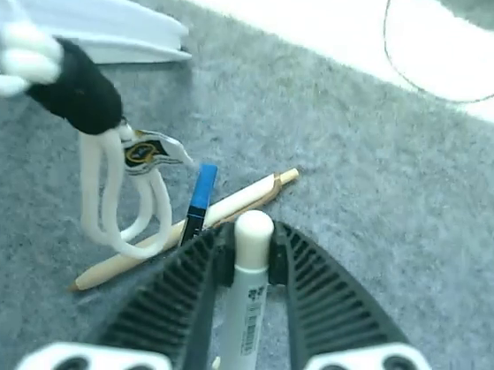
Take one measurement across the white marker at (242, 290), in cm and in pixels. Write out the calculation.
Physical size ≈ 1.2 cm
Opposite edges: (229, 289), (266, 293)
Size in pixels = √((266 - 229)² + (293 - 289)²) = 37 px
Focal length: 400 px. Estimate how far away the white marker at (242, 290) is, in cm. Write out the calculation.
Depth = focal length · physical size / size in pixels = 400 · 1.2 / 37 = 13.0 cm
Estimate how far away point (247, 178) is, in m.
0.243
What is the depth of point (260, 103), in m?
0.257
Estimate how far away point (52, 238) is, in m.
0.238
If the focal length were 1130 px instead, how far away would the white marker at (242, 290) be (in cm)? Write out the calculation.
Depth = focal length · physical size / size in pixels = 1130 · 1.2 / 37 = 36.6 cm
